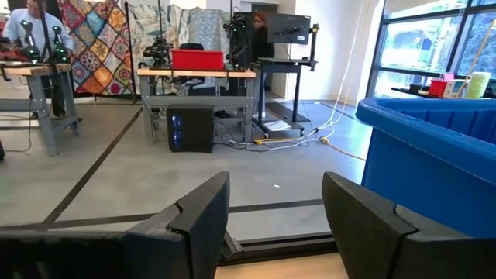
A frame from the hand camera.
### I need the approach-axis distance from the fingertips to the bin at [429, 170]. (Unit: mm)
Projected onto the approach axis, the distance from the fingertips to the bin at [429, 170] comes to 64 mm.

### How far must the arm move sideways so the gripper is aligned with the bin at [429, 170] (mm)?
The lateral move that lines the hand up with the bin at [429, 170] is 118 mm to the right.

